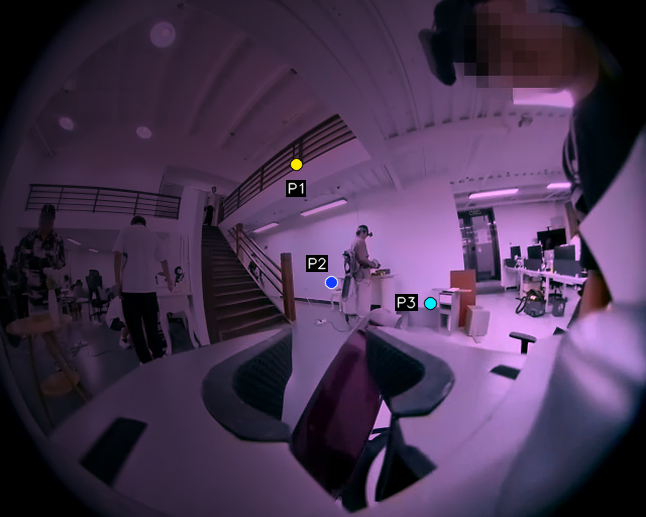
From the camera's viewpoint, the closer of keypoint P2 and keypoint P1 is keypoint P1.
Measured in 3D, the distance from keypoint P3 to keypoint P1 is 3.80 meters.
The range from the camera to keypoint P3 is 2.45 meters.
